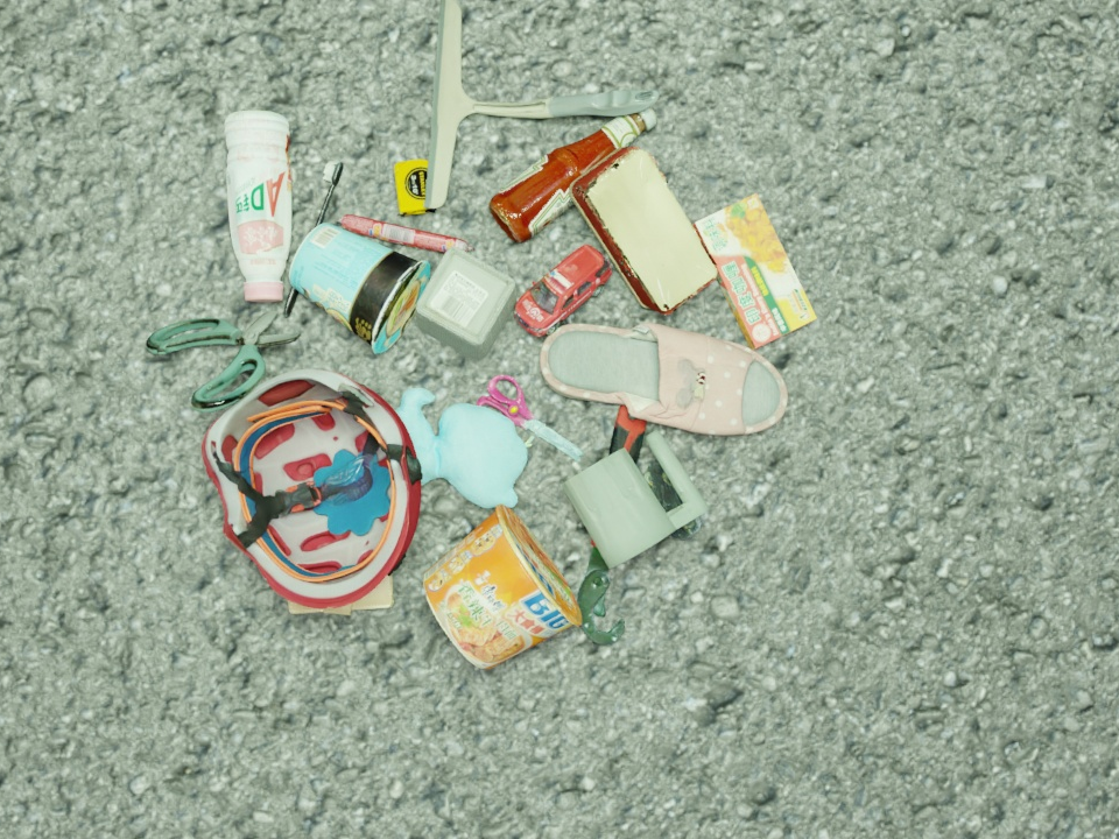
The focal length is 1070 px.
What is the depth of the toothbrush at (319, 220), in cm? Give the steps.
Edges: (336, 161), (288, 317)
Physical size across the line of sight ≈ 17.9 cm
Size in pixels = sqrt((336 - 288)^2 + (317 - 161)^2) = 163 px
Distance = focal length * physical size / size in pixels = 1070 * 17.9 / 163 = 117.5 cm
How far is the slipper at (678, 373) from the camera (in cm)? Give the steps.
Edges: (541, 348), (786, 405)
Physical size across the line of sight ≈ 27.2 cm
Size in pixels = sqrt((786 - 541)^2 + (405 - 348)^2) = 252 px
Distance = focal length * physical size / size in pixels = 1070 * 27.2 / 252 = 115.5 cm
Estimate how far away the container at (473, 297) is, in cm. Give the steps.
Edges: (488, 265), (442, 342)
Physical size across the line of sight ≈ 9.5 cm
Size in pixels = sqrt((488 - 442)^2 + (342 - 265)^2) = 90 px
Distance = focal length * physical size / size in pixels = 1070 * 9.5 / 90 = 112.9 cm
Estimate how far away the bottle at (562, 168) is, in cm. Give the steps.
Edges: (502, 230), (650, 111)
Physical size across the line of sight ≈ 20.7 cm
Size in pixels = sqrt((650 - 502)^2 + (230 - 111)^2) = 190 px
Distance = focal length * physical size / size in pixels = 1070 * 20.7 / 190 = 116.6 cm
